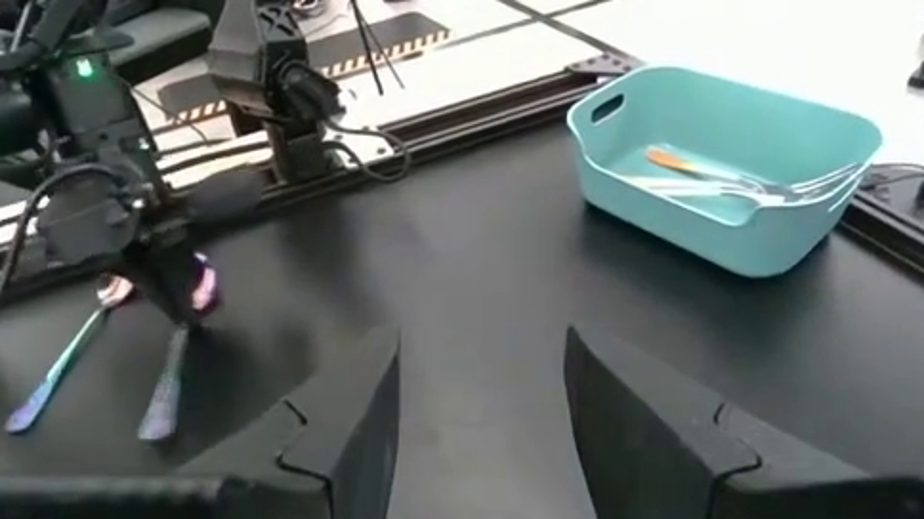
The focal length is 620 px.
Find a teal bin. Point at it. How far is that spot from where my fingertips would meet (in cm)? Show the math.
Where the fingertips would meet: at (484, 350), depth ≈ 10.9 cm
Teal bin: at (743, 128), depth ≈ 52.5 cm
Ahead = object depth − fingertip depth = 52.5 − 10.9 = 41.6 cm
Right of the fingertips ≈ 26.1 cm
Down from the fingertips ≈ -11.8 cm
Total distance = √(ahead² + right² + down²) = √(41.6² + 26.1² + (-11.8)²) = 50.5 cm
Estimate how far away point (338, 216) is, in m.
0.580
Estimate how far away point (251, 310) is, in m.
0.493
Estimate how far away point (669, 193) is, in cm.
52.9
